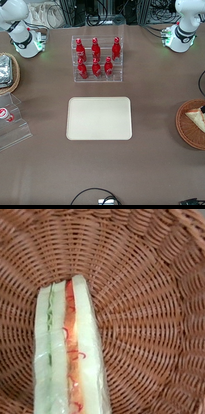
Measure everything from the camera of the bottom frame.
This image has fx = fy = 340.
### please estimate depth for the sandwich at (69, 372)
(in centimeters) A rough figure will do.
About 25 centimeters from the camera.

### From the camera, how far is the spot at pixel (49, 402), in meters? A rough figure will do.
About 0.24 meters.

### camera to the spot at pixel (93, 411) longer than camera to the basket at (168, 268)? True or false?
False.

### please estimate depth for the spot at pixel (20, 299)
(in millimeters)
It's about 337 millimeters away.

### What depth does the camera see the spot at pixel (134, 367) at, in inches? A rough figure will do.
Roughly 13 inches.

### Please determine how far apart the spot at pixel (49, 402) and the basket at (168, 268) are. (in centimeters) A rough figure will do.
approx 18 centimeters

